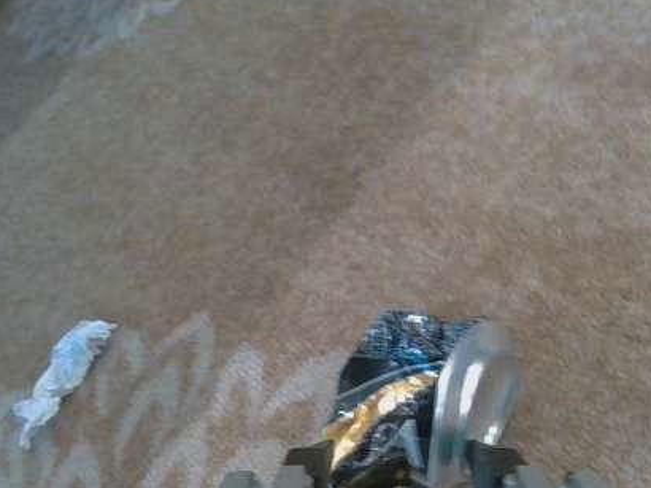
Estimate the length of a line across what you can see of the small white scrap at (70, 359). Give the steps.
Physical size ~ 7.5 cm
Edges: (22, 432), (97, 320)
Apparent size = sqrt((97 - 22)**2 + (432 - 320)**2) = 135 px
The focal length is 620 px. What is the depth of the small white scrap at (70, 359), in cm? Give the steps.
Distance from the camera = focal length * physical size / apparent size = 620 * 7.5 / 135 = 34.4 cm
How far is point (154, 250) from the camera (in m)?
0.406
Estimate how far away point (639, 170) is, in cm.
28.1
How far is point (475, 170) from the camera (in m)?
0.322
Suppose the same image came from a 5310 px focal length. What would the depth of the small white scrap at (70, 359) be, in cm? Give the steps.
Distance from the camera = focal length * physical size / apparent size = 5310 * 7.5 / 135 = 295.0 cm
